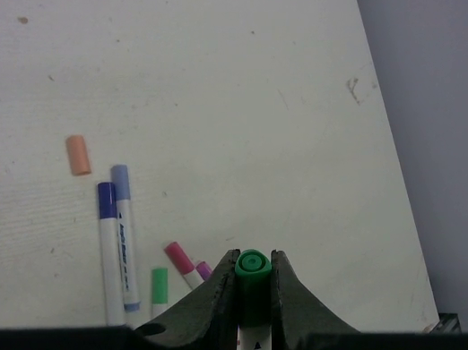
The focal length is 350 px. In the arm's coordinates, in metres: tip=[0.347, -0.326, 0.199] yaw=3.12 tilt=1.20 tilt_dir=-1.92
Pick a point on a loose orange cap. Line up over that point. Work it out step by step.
Loose orange cap: at (78, 154)
Going straight down, the gripper lands at: (123, 271)
Offset right in the picture ≈ -0.045 m
Offset up in the picture ≈ 0.090 m
Picture right, in the arm's axes = (cos(yaw), sin(yaw)) = (cos(3.12), sin(3.12)) = (-1.000, 0.022)
Picture up, in the arm's axes = (-sin(yaw), cos(yaw)) = (-0.022, -1.000)
Move = offset right × picture right + offset up × picture up = -0.045 × (-1.000, 0.022) + 0.090 × (-0.022, -1.000) = (0.043, -0.091) m
Target = tip + move = (0.347, -0.326) + (0.043, -0.091) = (0.390, -0.417) m
Length of the move = √(0.043² + (-0.091)²) = 0.101 m
Lined up before the move (within 0.02 m)? 0.101 ≥ 0.02, so no
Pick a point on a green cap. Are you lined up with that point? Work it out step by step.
Green cap: at (253, 266)
Going straight down, the gripper lands at: (123, 271)
Offset right in the picture ≈ -0.017 m, after correcting for the viewing angle (in raw pixels, the point is right of the landing spot)
Offset up in the picture ≈ -0.004 m
Picture right, in the arm's axes = (cos(yaw), sin(yaw)) = (cos(3.12), sin(3.12)) = (-1.000, 0.022)
Picture up, in the arm's axes = (-sin(yaw), cos(yaw)) = (-0.022, -1.000)
Move = offset right × picture right + offset up × picture up = -0.017 × (-1.000, 0.022) + (-0.004) × (-0.022, -1.000) = (0.017, 0.004) m
Target = tip + move = (0.347, -0.326) + (0.017, 0.004) = (0.364, -0.322) m
Length of the move = √(0.017² + 0.004²) = 0.017 m
Lined up (within 0.02 m)? 0.017 < 0.02, so yes
